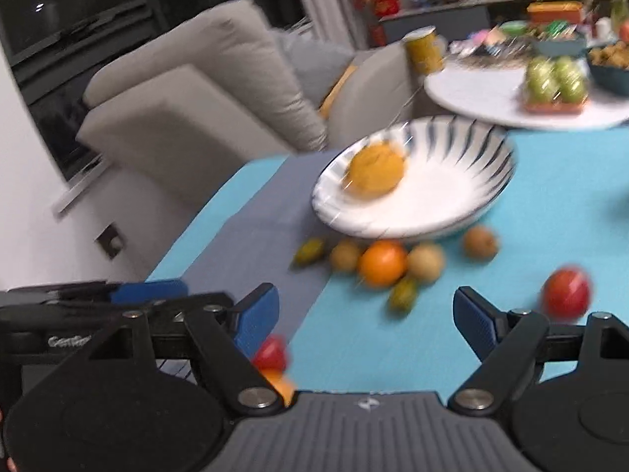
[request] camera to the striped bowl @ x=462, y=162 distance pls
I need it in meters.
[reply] Roughly 0.356 meters from the viewpoint.
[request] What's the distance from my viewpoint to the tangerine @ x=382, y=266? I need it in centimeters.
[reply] 25.3 centimeters, roughly.
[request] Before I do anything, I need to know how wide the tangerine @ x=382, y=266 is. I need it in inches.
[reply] Around 1.4 inches, I'd say.
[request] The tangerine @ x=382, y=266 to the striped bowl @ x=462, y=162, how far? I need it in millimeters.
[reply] Roughly 157 millimeters.
